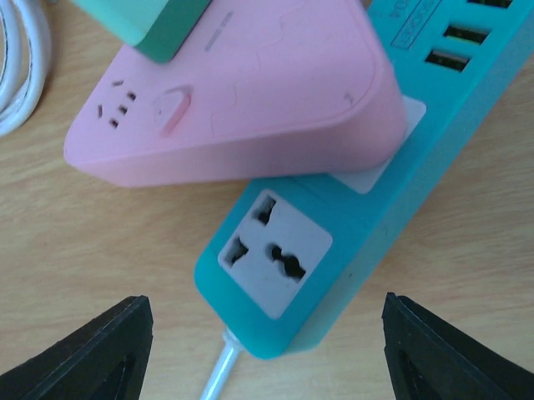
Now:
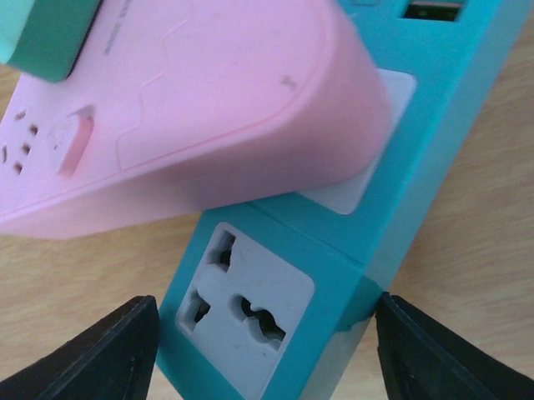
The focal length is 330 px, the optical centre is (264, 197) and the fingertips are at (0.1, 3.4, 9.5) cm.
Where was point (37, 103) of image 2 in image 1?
[136, 76]
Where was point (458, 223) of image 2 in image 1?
[440, 196]
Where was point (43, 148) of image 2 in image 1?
[142, 112]
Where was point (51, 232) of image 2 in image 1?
[123, 179]
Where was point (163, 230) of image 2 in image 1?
[202, 188]
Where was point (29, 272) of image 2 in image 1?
[84, 216]
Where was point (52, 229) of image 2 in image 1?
[127, 176]
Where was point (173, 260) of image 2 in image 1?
[209, 212]
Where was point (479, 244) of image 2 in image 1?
[453, 211]
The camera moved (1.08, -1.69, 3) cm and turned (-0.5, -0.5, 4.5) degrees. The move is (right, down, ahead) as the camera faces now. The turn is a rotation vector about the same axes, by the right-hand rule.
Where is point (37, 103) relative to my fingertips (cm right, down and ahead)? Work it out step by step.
In image 1: (136, 76)
Lens distortion: small
Without the rotation = (136, 76) rotated by (0.5, 0.5, -4.5) degrees = (130, 83)
Shift in x = 130 - 37 = 93 px
Pixels from centre = 130 - 264 = -134 px
Depth = (focal length · move right - pixels from centre · move ahead) / shift = (330 · 1.08 - (-134) · 3) / 93 = (356.4 - (-402)) / 93 = 758.4 / 93 = 8.2 cm
Right of the camera = (x - centre x) · depth / focal length = (37 - 264) · 8.2 / 330 = -5.6 cm
Down from the camera = (y - centre y) · depth / focal length = (103 - 197) · 8.2 / 330 = -2.3 cm
Offset = (right, down, depth) - fingertips = (-5.6, -2.3, 8.2) - (0.1, 3.4, 9.5) = (-5.7, -5.7, -1.3) cm
Between the fingers? no
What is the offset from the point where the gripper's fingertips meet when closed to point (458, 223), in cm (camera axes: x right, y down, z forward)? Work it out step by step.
In image 1: (440, 196)
Lens distortion: small
Without the rotation = (440, 196) rotated by (0.5, 0.5, -4.5) degrees = (443, 179)
Shift in y = 179 - 223 = -44 px
Pixels from centre = 179 - 197 = -18 px
Depth = (focal length · move down - pixels from centre · move ahead) / shift = (330 · (-1.69) - (-18) · 3) / (-44) = (-557.7 - (-54)) / (-44) = -503.7 / (-44) = 11.4 cm
Right of the camera = (x - centre x) · depth / focal length = (458 - 264) · 11.4 / 330 = 6.7 cm
Down from the camera = (y - centre y) · depth / focal length = (223 - 197) · 11.4 / 330 = 0.9 cm
Offset = (right, down, depth) - fingertips = (6.7, 0.9, 11.4) - (0.1, 3.4, 9.5) = (6.6, -2.5, 1.9) cm
Between the fingers? no
